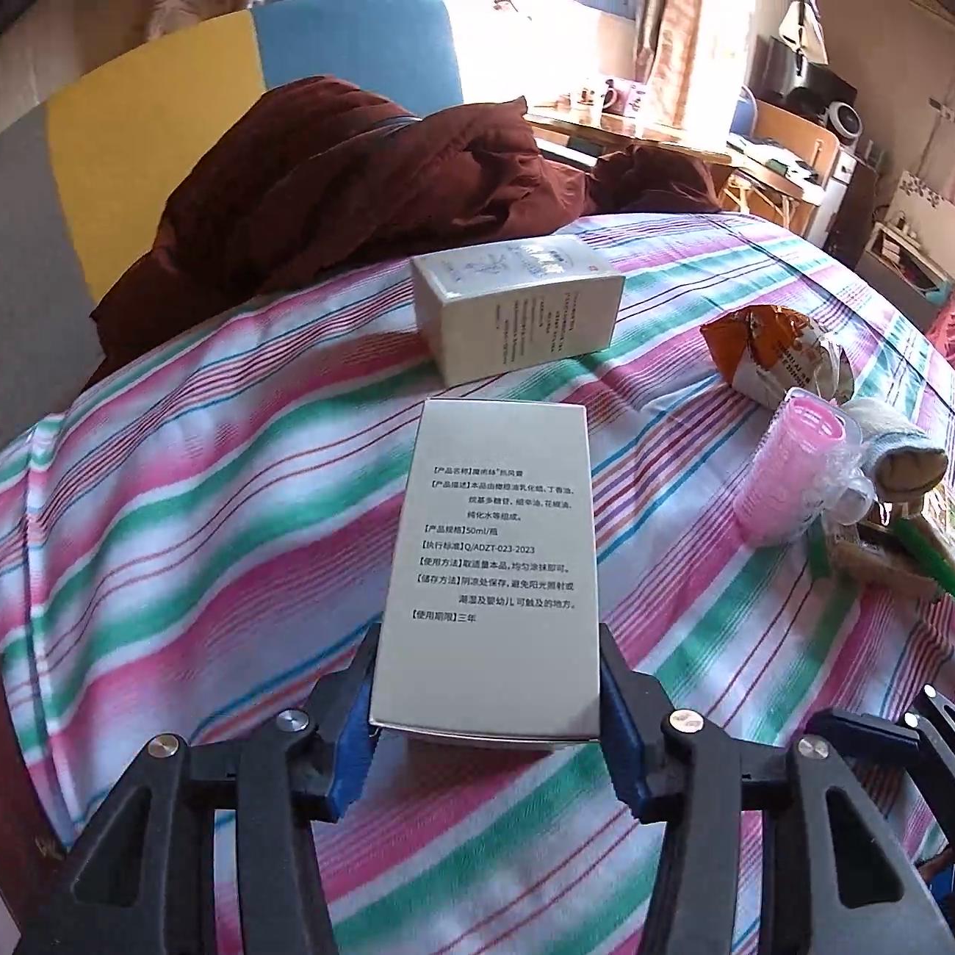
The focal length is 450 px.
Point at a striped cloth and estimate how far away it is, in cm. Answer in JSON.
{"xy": [203, 530], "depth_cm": 16.0}
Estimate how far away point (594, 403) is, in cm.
21.4
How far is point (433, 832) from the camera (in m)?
0.111
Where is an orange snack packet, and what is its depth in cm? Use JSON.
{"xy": [762, 346], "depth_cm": 19.7}
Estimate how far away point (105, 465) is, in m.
0.176
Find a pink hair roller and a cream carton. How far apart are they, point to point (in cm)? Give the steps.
Pink hair roller: at (791, 471), depth ≈ 14.3 cm
Cream carton: at (490, 544), depth ≈ 10.8 cm
Gap across the image ≈ 11.8 cm
Depth gap = 14.3 − 10.8 = 3.5 cm
Total distance = √(gap across the image² + depth gap²) = √(11.8² + 3.5²) = 12.3 cm
